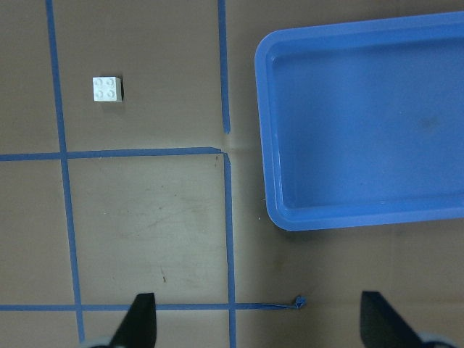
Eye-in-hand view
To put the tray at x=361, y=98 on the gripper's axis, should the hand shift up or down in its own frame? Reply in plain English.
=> For pointing at the tray at x=361, y=98, the required vertical shift in the tool frame is up.
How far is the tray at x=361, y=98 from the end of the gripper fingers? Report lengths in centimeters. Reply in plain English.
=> The tray at x=361, y=98 is located 38 cm from the end effector's fingertips.
